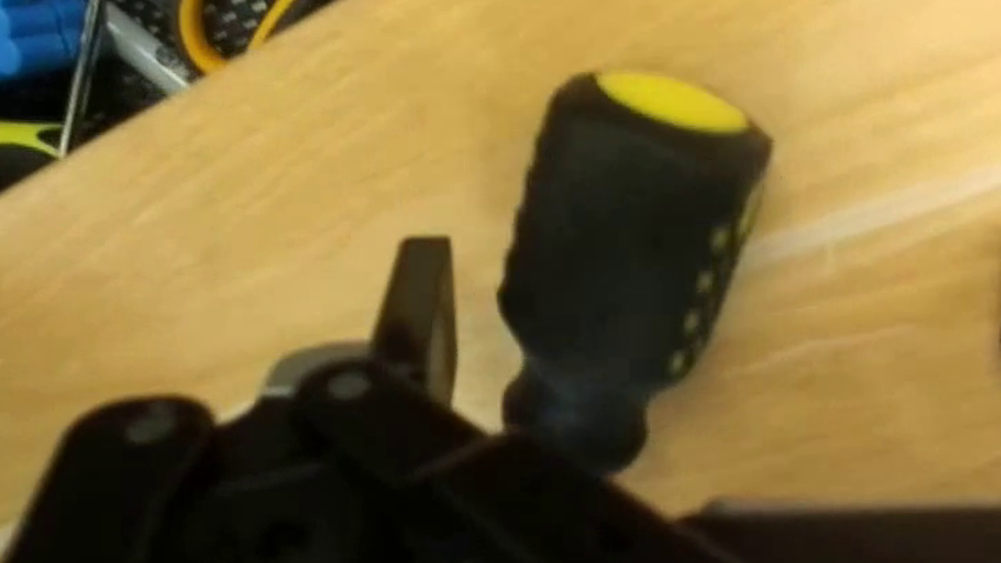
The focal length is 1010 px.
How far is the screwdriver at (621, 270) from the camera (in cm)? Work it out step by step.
True size ≈ 2.8 cm
Edges: (513, 234), (722, 304)
Apparent size = √((722 - 513)² + (304 - 234)²) = 220 px
Depth = focal length · true size / apparent size = 1010 · 2.8 / 220 = 12.9 cm
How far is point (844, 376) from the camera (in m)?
0.146
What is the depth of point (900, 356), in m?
0.144
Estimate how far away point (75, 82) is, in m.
0.222
